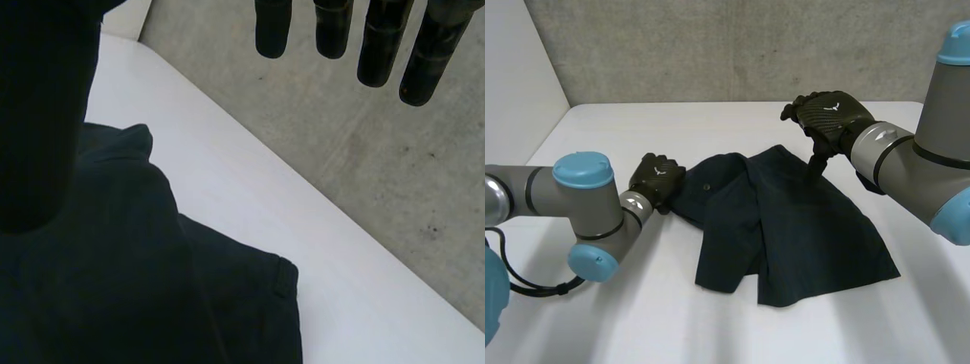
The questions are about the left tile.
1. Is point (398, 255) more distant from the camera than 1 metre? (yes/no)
No.
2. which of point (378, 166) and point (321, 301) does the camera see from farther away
Point (378, 166).
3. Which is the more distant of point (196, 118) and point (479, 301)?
Point (196, 118).
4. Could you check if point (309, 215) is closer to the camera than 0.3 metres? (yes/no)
No.
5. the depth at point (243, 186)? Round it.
Roughly 0.60 metres.
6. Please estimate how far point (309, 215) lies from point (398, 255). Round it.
Roughly 0.17 metres.
